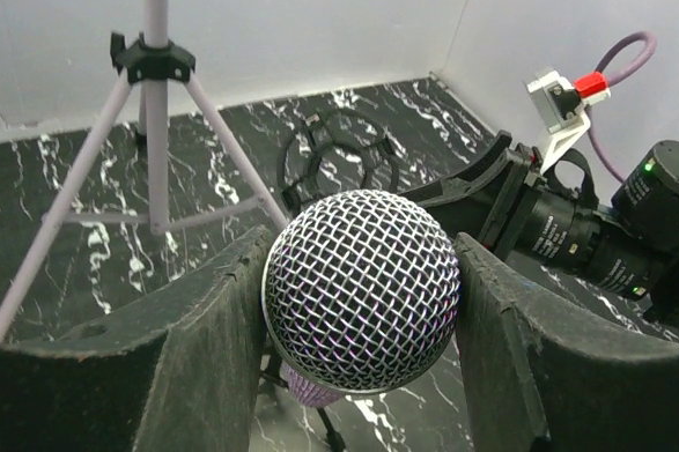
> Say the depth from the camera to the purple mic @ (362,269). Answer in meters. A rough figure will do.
Approximately 0.11 meters
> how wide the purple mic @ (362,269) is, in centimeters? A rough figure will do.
Approximately 5 centimeters
